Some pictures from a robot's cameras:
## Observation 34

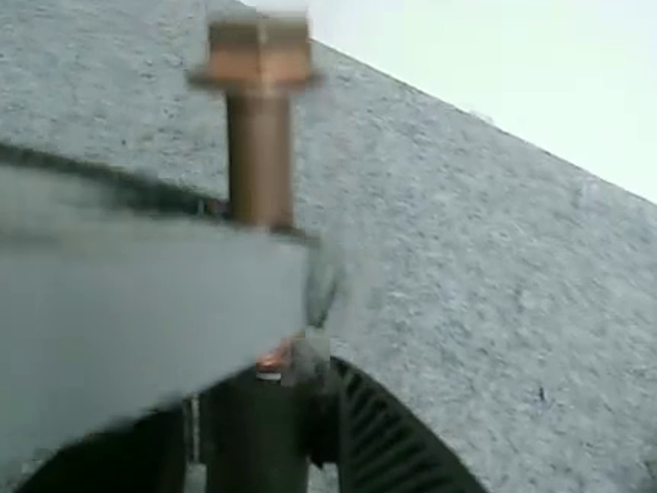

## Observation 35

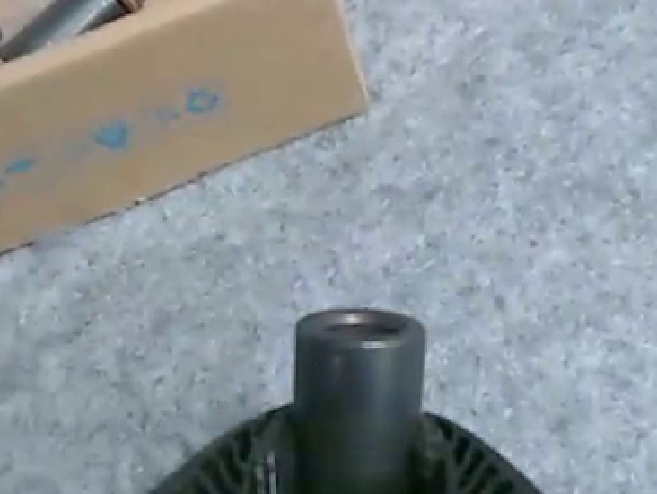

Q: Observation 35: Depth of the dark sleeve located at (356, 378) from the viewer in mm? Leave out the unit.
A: 117
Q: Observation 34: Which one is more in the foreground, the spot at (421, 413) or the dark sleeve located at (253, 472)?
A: dark sleeve located at (253, 472)
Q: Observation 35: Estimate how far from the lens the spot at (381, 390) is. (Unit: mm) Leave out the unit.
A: 118
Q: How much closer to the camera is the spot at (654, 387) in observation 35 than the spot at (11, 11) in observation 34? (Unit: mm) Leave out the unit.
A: 296
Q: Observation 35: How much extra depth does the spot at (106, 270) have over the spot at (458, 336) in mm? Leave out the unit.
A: 35
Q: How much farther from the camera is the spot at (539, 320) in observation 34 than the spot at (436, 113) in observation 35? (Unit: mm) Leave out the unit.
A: 122
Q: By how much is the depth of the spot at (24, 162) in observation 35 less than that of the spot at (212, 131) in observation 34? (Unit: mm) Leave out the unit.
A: 198
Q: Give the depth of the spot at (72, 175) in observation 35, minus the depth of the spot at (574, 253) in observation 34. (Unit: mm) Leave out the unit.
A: -175
